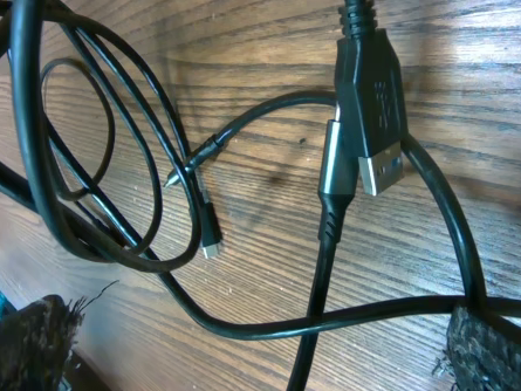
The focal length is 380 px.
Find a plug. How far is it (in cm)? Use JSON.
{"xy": [369, 88], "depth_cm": 8.9}
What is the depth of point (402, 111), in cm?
9.5
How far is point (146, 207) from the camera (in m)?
0.257
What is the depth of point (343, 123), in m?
0.094
